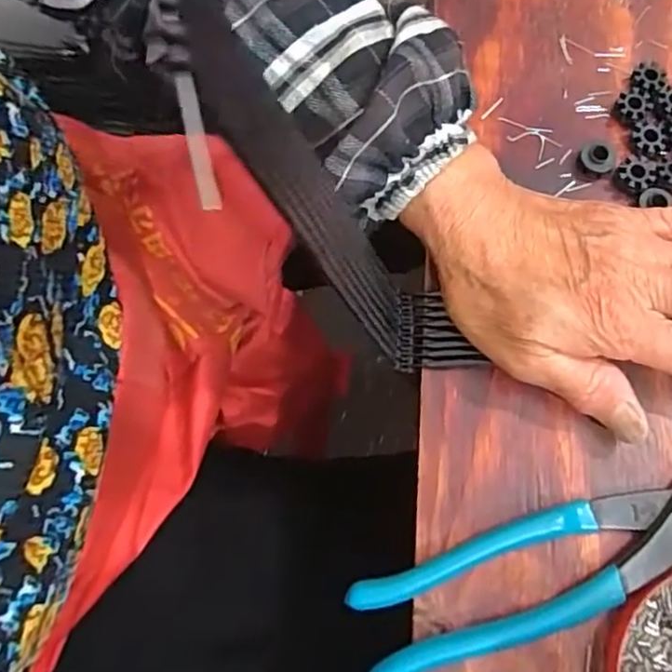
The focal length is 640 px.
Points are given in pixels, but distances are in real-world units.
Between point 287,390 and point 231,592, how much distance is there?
203 mm

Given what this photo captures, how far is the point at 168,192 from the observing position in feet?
1.639

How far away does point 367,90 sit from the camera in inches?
9.82

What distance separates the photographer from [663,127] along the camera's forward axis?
292mm

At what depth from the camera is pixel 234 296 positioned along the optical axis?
0.521 metres

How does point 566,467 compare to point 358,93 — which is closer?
point 358,93

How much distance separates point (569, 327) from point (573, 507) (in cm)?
7.7

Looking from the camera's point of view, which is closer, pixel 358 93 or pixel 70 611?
pixel 358 93

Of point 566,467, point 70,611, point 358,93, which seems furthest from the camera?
point 70,611

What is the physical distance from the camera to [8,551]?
0.254 meters

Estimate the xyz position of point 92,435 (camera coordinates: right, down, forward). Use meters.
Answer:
(-0.091, 0.033, 0.292)

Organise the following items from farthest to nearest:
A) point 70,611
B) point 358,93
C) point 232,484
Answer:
point 232,484, point 70,611, point 358,93

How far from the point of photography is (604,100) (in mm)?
312

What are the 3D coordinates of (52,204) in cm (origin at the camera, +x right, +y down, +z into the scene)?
(-10.4, -5.4, 26.3)

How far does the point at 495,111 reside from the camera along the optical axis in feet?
1.041

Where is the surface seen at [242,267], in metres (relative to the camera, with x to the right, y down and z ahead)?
(-0.066, -0.059, 0.514)

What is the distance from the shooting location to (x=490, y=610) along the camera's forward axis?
0.274 metres

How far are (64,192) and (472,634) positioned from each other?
233mm

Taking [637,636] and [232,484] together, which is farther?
[232,484]

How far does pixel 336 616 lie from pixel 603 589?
20.0 cm

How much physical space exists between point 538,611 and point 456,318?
0.116 meters

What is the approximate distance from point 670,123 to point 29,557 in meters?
0.324

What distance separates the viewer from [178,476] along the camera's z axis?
0.469 metres
